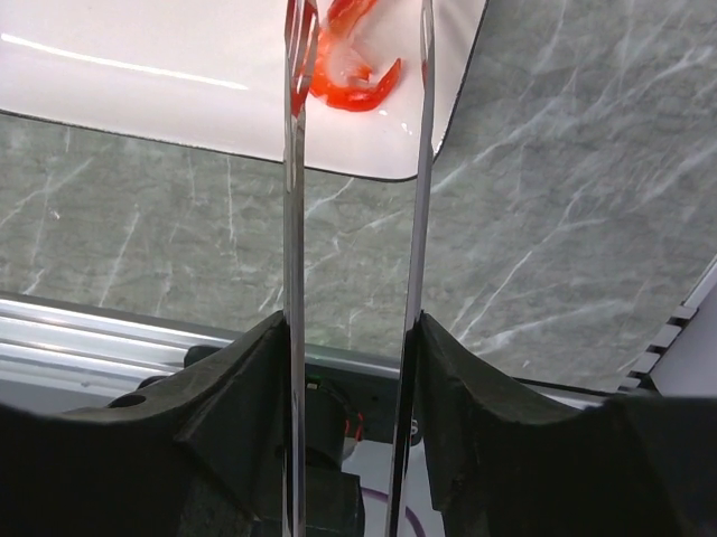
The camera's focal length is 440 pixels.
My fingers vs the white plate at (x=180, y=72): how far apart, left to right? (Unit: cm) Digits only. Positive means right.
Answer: -8.9
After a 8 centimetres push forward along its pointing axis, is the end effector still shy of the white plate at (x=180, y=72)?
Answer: Yes.
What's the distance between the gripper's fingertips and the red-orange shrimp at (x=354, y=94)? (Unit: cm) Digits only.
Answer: 12.3
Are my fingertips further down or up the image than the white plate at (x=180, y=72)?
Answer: Down.
